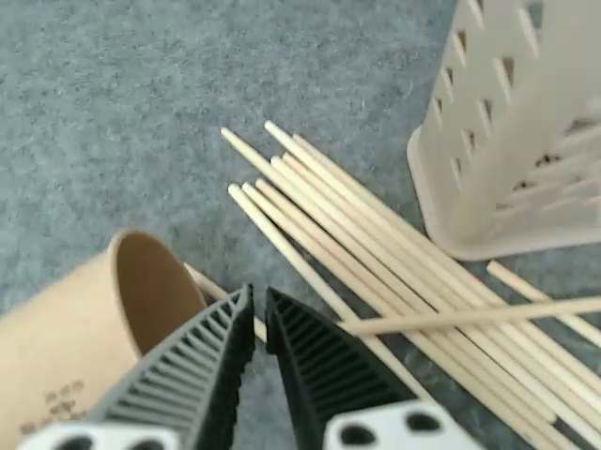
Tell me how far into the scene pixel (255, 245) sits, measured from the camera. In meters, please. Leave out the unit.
0.195
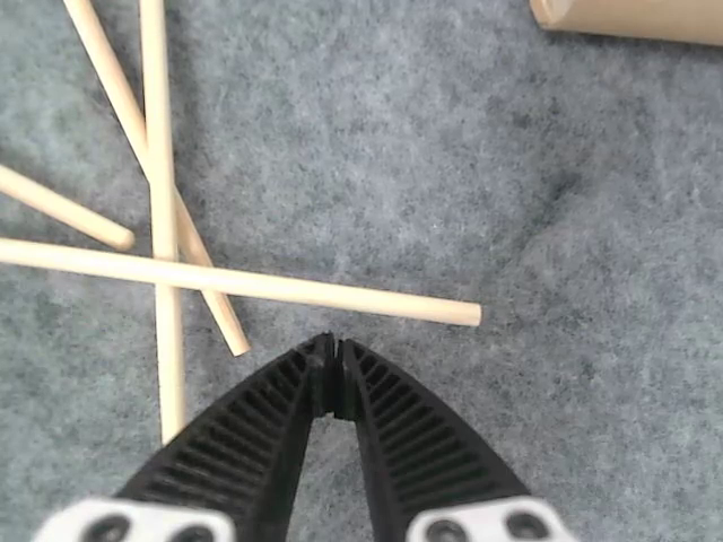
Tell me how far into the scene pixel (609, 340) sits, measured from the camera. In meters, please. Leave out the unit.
0.158
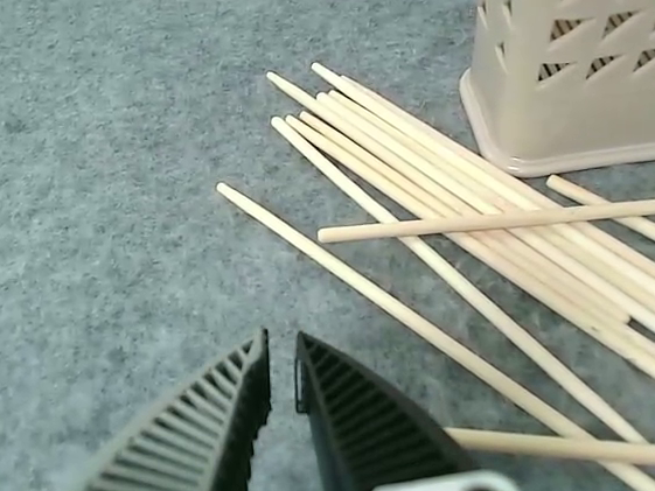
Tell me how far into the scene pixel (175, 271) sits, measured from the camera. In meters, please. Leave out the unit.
0.203
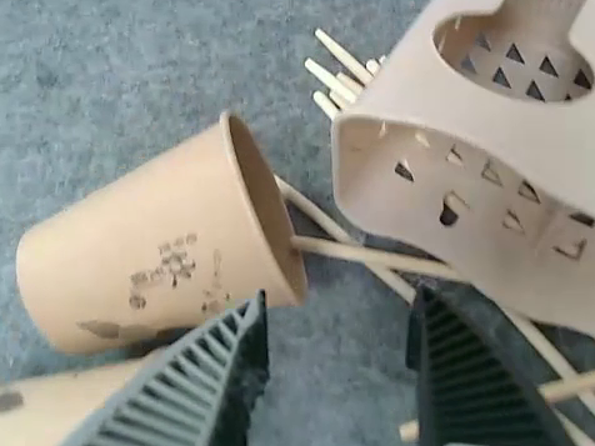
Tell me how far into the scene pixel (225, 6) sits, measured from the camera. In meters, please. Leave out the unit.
0.275
